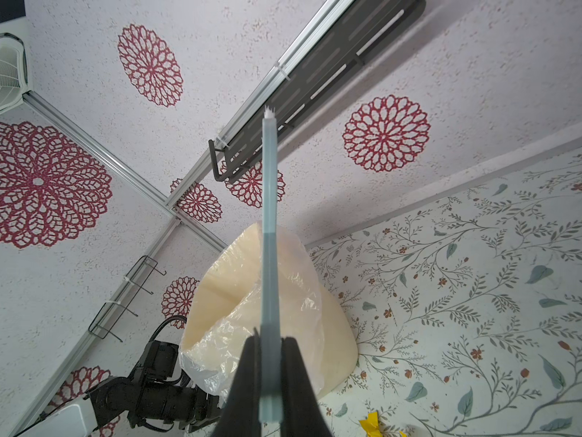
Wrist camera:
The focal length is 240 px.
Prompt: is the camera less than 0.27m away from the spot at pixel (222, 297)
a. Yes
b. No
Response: b

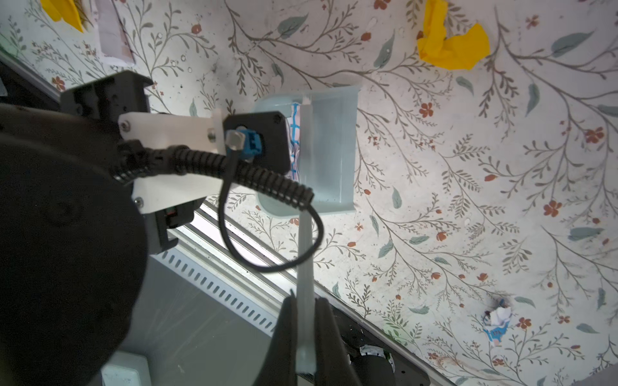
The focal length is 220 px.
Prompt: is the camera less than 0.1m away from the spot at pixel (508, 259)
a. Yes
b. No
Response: b

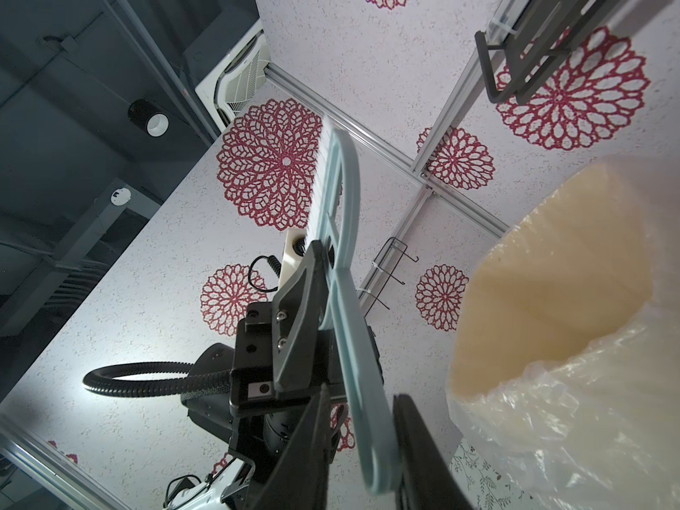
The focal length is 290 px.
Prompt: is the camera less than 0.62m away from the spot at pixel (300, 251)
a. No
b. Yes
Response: b

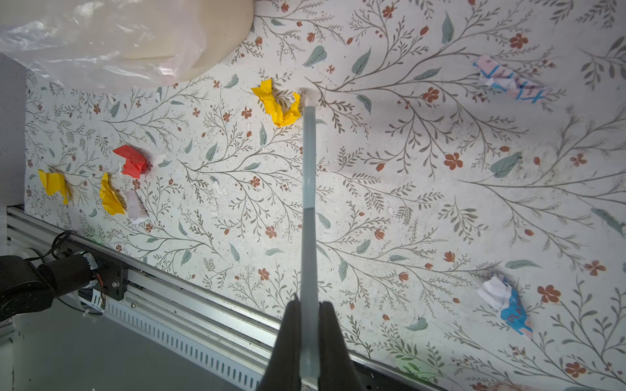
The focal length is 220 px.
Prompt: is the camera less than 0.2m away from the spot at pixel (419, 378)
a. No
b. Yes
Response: a

